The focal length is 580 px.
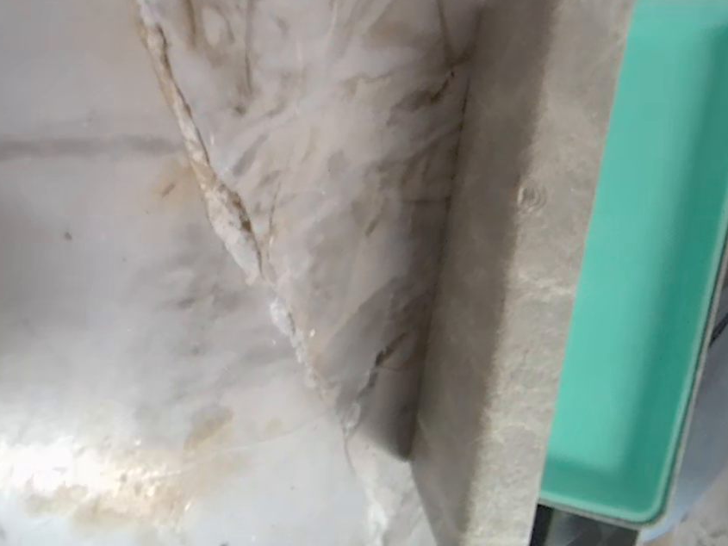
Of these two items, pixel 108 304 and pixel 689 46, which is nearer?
pixel 108 304

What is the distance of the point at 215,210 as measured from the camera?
14.6cm

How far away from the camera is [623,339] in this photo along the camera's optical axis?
0.214m

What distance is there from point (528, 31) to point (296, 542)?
154 mm

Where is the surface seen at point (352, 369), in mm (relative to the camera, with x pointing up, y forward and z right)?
(-29, 193, -6)

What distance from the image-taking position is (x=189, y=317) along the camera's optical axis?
0.146 m

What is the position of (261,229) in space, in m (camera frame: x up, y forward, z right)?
(0.011, 0.157, -0.029)

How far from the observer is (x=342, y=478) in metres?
0.200

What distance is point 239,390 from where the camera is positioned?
162 millimetres

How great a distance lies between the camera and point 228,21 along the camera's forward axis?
0.138 meters

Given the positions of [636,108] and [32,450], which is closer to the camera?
[32,450]

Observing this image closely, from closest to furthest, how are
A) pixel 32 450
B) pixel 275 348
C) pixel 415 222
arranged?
pixel 32 450, pixel 275 348, pixel 415 222

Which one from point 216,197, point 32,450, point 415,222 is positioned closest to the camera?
point 32,450

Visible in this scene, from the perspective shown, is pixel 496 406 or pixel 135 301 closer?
pixel 135 301

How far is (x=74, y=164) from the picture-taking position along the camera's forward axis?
0.117 meters

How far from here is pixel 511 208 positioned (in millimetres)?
153

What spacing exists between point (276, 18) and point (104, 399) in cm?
10.1

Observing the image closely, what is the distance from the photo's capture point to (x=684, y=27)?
7.91 inches

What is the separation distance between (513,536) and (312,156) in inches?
4.15

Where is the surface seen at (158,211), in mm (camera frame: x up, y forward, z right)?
(14, 134, -50)

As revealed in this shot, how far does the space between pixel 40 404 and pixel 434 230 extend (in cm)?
13.6

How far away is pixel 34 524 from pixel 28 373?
3.6cm

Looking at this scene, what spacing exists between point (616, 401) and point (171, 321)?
0.493 ft
